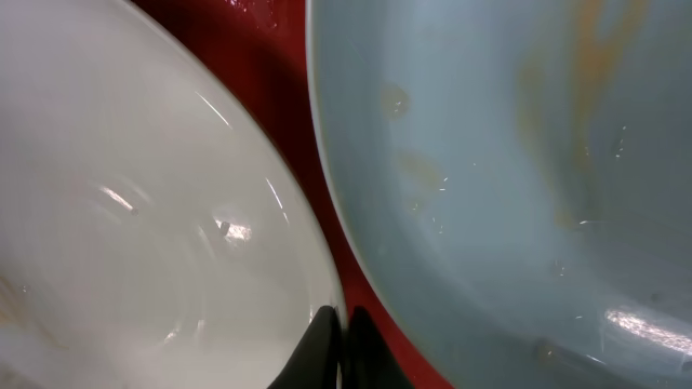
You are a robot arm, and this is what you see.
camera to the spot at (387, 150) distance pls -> 92 mm
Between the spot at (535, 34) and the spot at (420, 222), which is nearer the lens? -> the spot at (535, 34)
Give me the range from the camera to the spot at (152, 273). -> 119 mm
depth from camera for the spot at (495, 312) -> 110 mm
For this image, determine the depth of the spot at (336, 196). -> 100 mm
